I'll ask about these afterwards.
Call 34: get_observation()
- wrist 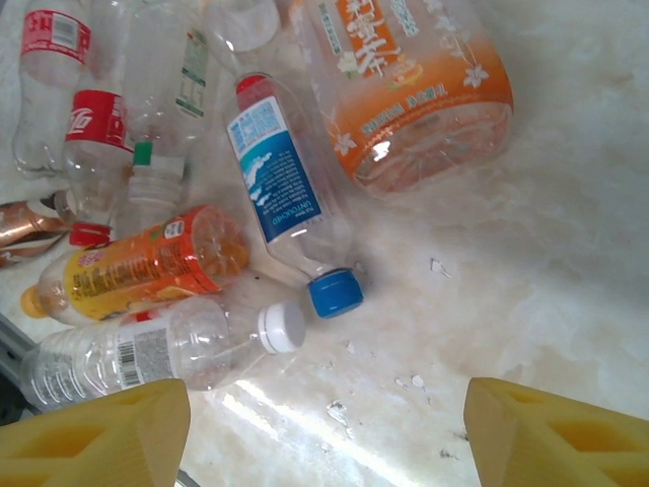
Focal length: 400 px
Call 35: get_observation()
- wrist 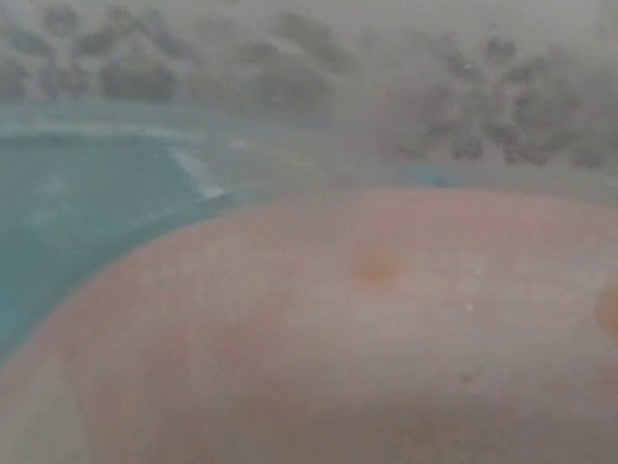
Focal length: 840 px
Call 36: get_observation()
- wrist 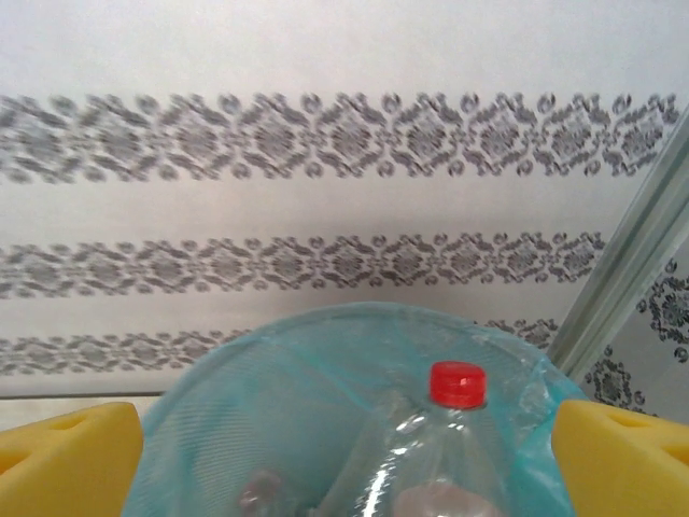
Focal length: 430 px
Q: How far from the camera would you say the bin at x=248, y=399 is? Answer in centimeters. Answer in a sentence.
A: It's about 26.8 centimetres away.
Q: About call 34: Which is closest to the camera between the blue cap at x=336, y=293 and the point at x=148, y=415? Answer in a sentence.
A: The point at x=148, y=415 is closer to the camera.
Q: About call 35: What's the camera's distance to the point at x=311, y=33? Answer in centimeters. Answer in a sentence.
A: The camera is 34.2 centimetres from the point at x=311, y=33.
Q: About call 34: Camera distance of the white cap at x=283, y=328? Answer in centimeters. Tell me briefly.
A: 23.9 centimetres or so.
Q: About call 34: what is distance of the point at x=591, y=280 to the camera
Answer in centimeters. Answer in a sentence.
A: I'd estimate 22.2 centimetres.
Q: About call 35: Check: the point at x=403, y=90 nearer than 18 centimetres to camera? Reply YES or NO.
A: NO
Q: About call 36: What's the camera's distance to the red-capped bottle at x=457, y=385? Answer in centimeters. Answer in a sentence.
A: The depth is 21.9 centimetres.
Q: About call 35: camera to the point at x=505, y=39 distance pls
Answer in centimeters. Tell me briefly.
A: 35.0 centimetres from the camera.
